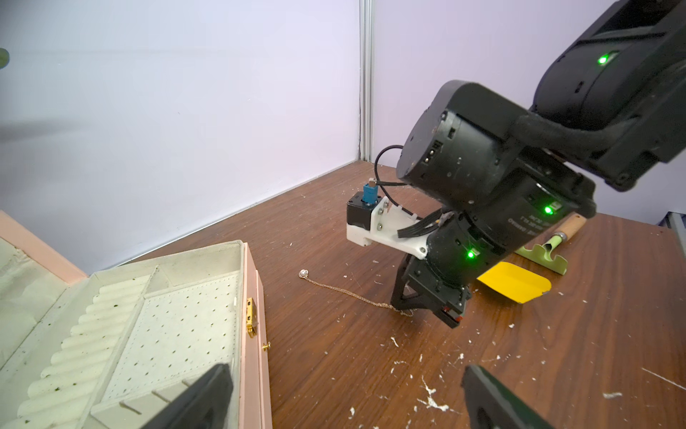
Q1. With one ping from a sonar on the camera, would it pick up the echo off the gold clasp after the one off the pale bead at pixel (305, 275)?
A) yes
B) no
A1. B) no

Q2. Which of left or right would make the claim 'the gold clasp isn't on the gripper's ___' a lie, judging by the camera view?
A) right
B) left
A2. B) left

